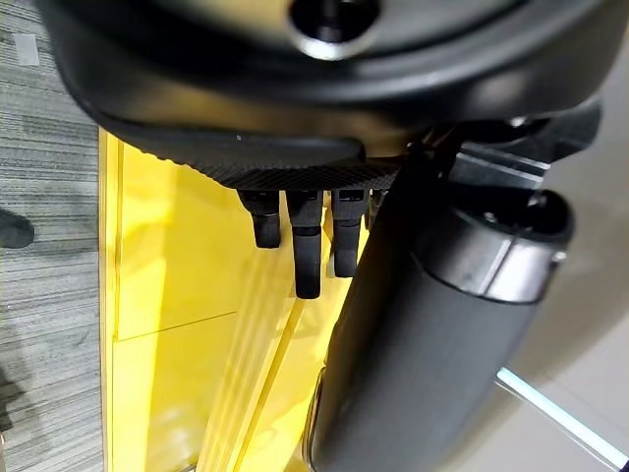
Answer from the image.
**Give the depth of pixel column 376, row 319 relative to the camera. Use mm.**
approx. 64 mm

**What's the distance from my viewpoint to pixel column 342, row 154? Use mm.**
approx. 60 mm

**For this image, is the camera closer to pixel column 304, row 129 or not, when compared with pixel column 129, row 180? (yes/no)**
yes

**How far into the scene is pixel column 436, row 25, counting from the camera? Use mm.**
approx. 39 mm

